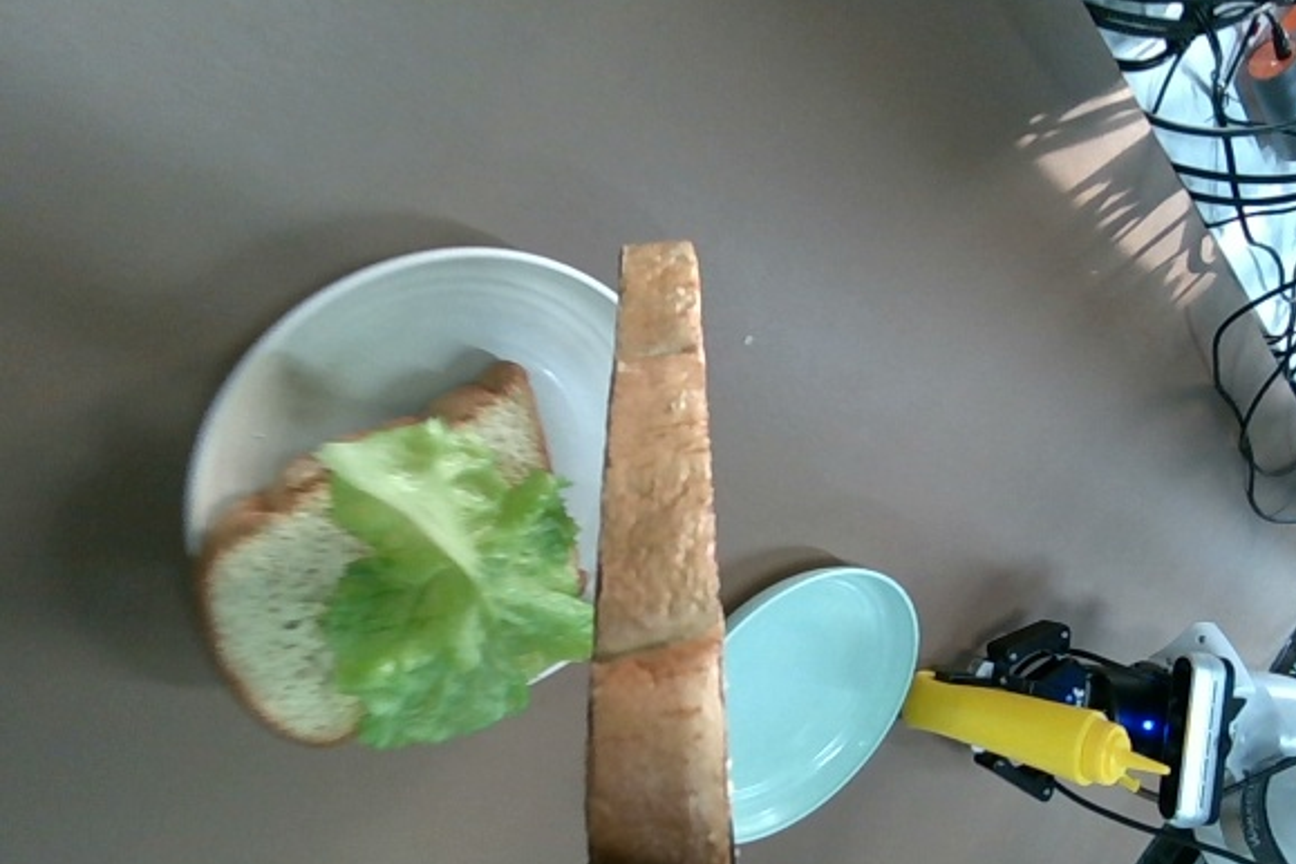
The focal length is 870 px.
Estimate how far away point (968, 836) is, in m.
0.842
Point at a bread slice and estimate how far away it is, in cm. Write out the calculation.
Position in the image: (659, 802)
Opposite edges: (596, 634), (724, 630)
Apparent span = sqrt((724 - 596)^2 + (634 - 630)^2) = 128 px
Physical span: about 1.8 cm
Distance from the camera = focal length * physical span / apparent span = 870 * 1.8 / 128 = 12.2 cm
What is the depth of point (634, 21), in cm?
32.7
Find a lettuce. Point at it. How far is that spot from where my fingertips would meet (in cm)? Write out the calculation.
Where the fingertips would meet: at (669, 842), depth: about 16.4 cm
Lettuce: at (464, 605), depth: about 32.3 cm
Ahead = object depth - fingertip depth = 32.3 - 16.4 = 15.9 cm
Right of the fingertips: about -8.6 cm
Down from the fingertips: about -2.8 cm
Distance = sqrt(ahead^2 + right^2 + down^2) = sqrt(15.9^2 + (-8.6)^2 + (-2.8)^2) = 18.3 cm
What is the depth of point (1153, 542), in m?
0.799
